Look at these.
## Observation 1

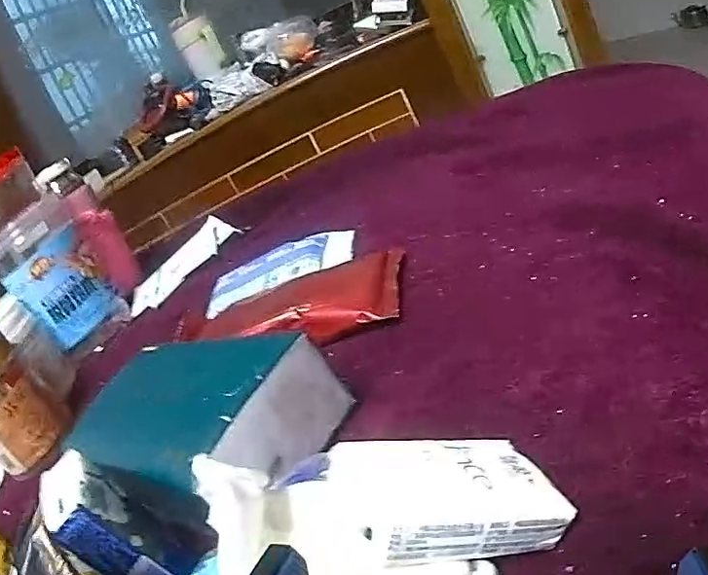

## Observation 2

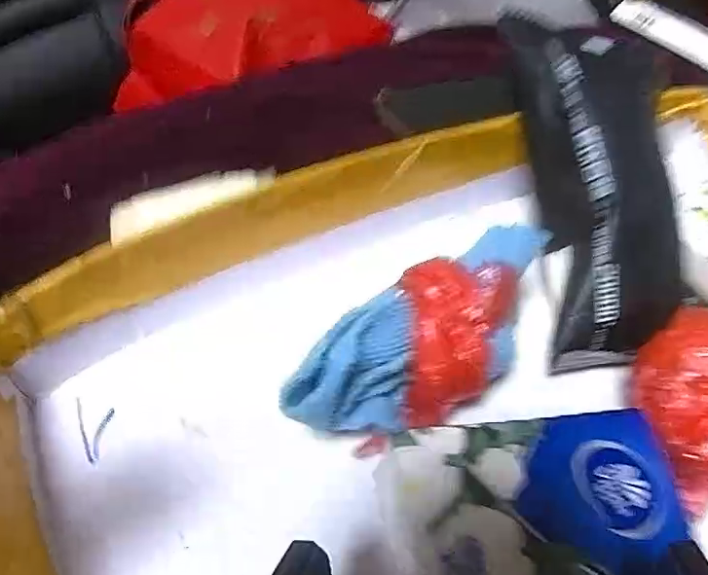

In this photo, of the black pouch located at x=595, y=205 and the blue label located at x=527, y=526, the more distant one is the black pouch.
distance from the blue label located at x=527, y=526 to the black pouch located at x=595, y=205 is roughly 10.1 centimetres
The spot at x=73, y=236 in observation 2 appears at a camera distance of 22.0 centimetres.
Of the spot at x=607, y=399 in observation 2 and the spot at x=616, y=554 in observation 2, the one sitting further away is the spot at x=607, y=399 in observation 2.
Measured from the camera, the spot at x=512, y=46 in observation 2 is 20.3 centimetres away.
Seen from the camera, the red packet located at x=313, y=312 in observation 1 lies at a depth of 35.2 centimetres.
